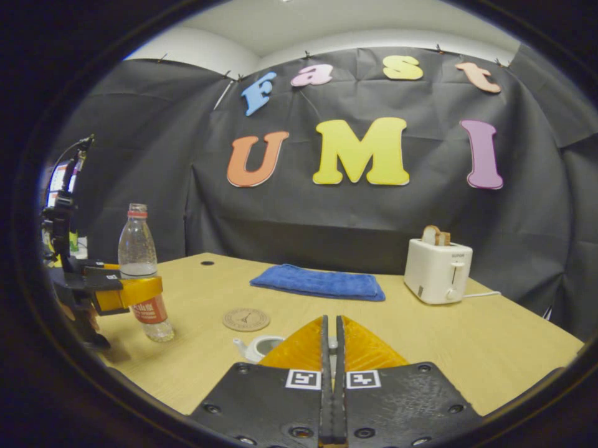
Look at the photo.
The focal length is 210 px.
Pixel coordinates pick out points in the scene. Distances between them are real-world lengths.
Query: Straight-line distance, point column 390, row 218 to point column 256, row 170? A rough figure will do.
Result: roughly 573 millimetres
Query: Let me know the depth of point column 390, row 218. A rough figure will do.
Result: Somewhere near 625 millimetres.
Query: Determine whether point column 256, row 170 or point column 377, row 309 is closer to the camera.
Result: That's point column 377, row 309.
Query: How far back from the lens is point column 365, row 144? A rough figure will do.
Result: 653 millimetres, roughly.
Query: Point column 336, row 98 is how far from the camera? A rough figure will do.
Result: Approximately 703 millimetres.
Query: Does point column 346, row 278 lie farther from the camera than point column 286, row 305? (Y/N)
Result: Y
